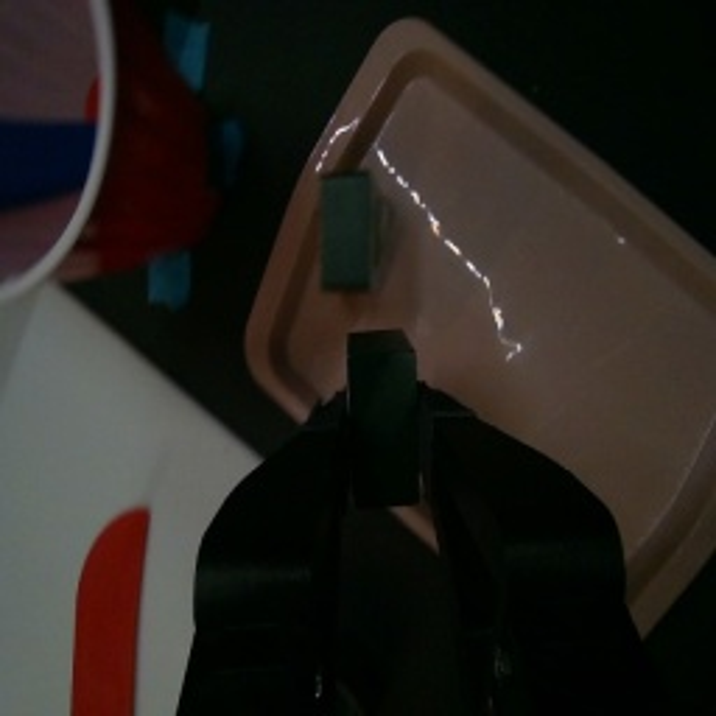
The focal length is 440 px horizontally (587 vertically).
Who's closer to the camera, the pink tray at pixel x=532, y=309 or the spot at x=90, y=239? The spot at x=90, y=239
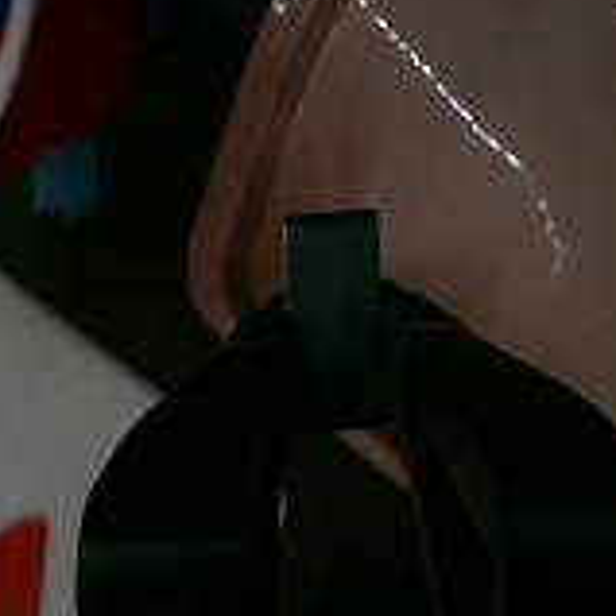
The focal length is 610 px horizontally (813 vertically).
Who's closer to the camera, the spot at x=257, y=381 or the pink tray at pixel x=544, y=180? The spot at x=257, y=381
